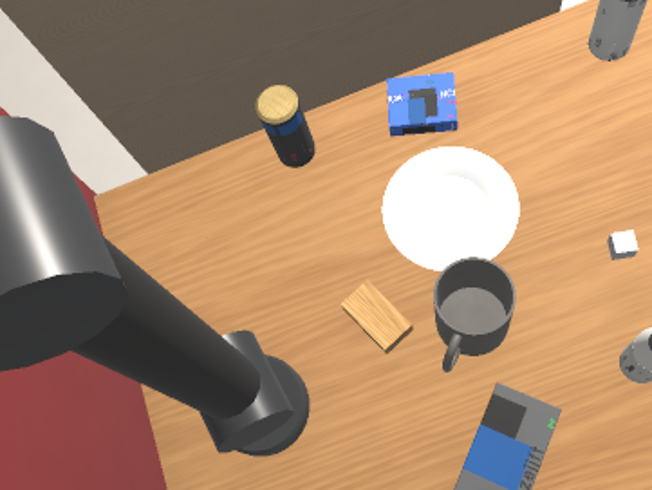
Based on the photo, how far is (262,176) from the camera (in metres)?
1.053

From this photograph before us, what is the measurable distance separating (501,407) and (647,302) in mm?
398

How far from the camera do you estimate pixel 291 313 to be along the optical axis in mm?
981

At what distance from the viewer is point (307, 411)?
92.3 cm

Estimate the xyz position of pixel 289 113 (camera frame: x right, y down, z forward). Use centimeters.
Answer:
(-4.3, -15.8, 92.6)

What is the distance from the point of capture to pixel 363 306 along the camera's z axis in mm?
941

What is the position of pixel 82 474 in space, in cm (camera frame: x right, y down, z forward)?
(-23.1, 21.7, 72.1)

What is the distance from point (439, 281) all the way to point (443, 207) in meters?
0.167

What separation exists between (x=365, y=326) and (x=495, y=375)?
6.44 inches

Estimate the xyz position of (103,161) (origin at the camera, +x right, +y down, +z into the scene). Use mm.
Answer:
(-593, -222, 2043)

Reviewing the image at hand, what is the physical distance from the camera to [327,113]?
1070 millimetres

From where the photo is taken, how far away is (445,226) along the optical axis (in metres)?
0.984

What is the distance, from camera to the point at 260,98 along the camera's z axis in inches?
36.92

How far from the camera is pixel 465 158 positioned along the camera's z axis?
1.001 m

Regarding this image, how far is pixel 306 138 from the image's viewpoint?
995 millimetres
